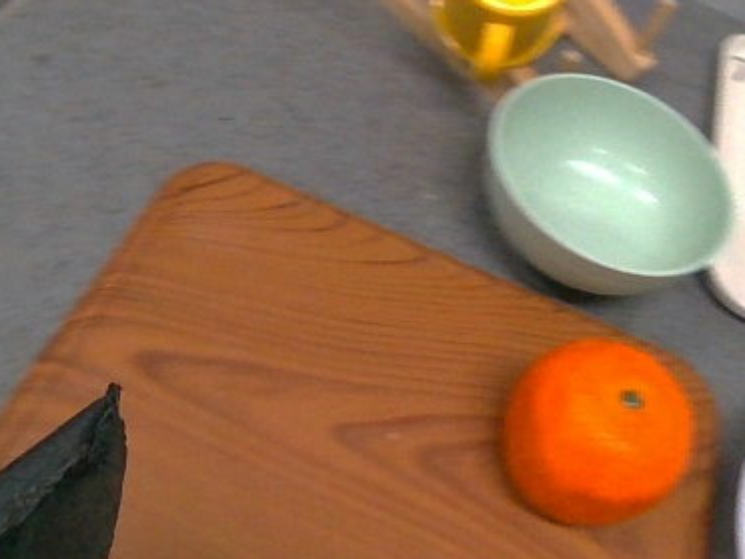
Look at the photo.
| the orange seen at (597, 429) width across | 7.9 centimeters |
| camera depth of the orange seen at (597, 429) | 30.5 centimeters |
